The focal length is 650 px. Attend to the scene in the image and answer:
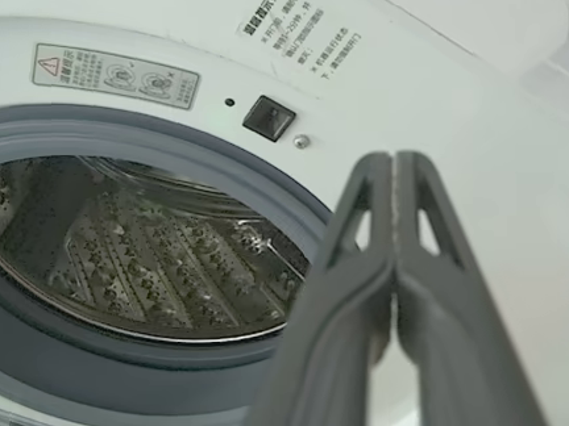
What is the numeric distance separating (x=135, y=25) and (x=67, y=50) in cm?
5.5

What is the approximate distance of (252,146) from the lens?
366 mm

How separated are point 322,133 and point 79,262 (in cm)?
42.4

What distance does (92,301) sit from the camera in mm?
663

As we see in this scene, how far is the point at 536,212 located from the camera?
350 millimetres

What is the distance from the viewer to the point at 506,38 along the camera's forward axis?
32.9cm

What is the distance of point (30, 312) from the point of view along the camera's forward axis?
23.85 inches

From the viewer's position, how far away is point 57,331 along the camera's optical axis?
0.62 m

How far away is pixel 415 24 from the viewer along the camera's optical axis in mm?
281

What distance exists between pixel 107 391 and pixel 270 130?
13.44 inches

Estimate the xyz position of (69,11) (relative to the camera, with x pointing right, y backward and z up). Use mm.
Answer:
(-95, -297, 91)

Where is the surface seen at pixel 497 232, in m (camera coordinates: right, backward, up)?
(0.121, -0.363, -0.011)

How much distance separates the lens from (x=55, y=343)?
60.7 centimetres

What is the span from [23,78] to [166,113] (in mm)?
73

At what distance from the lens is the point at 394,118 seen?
0.32 metres

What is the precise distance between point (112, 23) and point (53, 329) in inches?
15.19

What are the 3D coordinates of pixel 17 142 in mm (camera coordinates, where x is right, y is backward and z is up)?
(-145, -378, 40)
